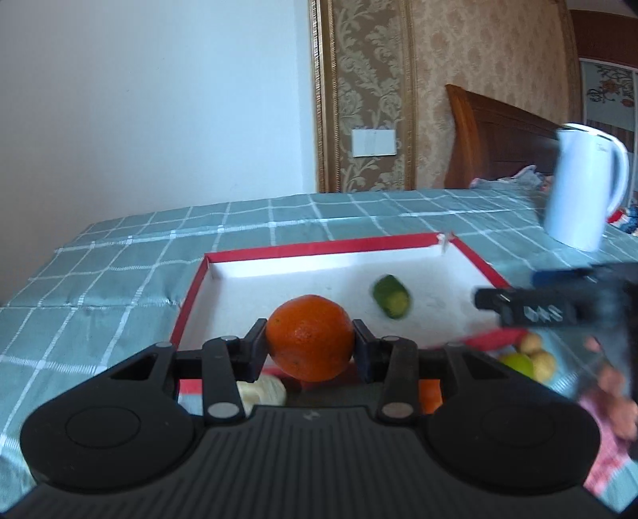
> What is the true 3D distance from the orange at (310, 337) to the surface at (182, 123)?
a: 80.1cm b: 56.5cm
a
> The orange at (310, 337) is how far from the camera?
a: 24.3cm b: 11.9cm c: 49.7cm
b
> What is the Euclidean distance between the surface at (321, 222) and the surface at (191, 228)?
a: 22.9cm b: 45.7cm c: 11.5cm d: 5.8cm
a
> Can you tell me which is farther away, the surface at (182, 123) or the surface at (409, 365)?
a: the surface at (182, 123) b: the surface at (409, 365)
a
> need distance the surface at (409, 365) to the surface at (197, 397)
a: 38.0cm b: 17.5cm c: 82.4cm
b
> How far is the surface at (191, 228) from where the picture was taken?
a: 23.0cm b: 49.0cm
b
